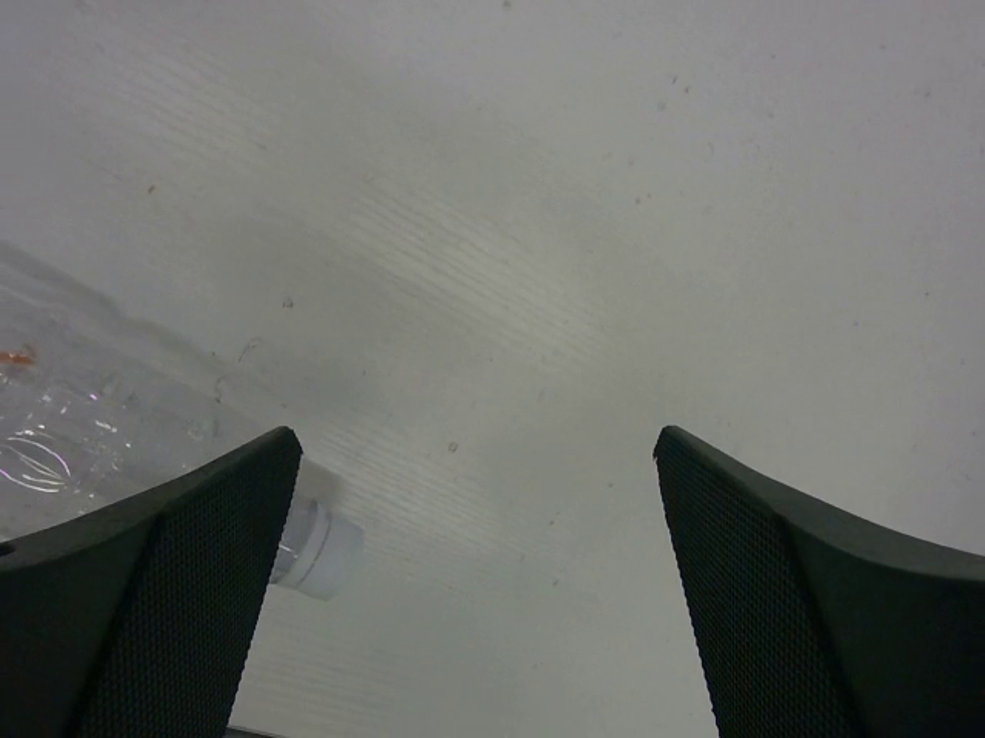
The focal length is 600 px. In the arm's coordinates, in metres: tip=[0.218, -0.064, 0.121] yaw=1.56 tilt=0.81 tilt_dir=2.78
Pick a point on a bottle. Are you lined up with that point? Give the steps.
Bottle: pixel (108, 411)
Going straight down, the gripper lands at: (387, 407)
Error right in the image ~ -0.099 m
Error up in the image ~ 0.005 m
Image right, in the arm's axes = (cos(yaw), sin(yaw)) = (cos(1.56), sin(1.56)) = (0.011, 1.000)
Image up, in the arm's axes = (-sin(yaw), cos(yaw)) = (-1.000, 0.011)
Move = error right * image right + error up * image up = -0.099 * (0.011, 1.000) + 0.005 * (-1.000, 0.011) = (-0.006, -0.099) m
New position = tip + move = (0.218, -0.064) + (-0.006, -0.099) = (0.212, -0.163) m
Distance to move = sqrt((-0.006)**2 + (-0.099)**2) = 0.099 m
Lined up (within 0.02 m)? 0.099 >= 0.02, so no
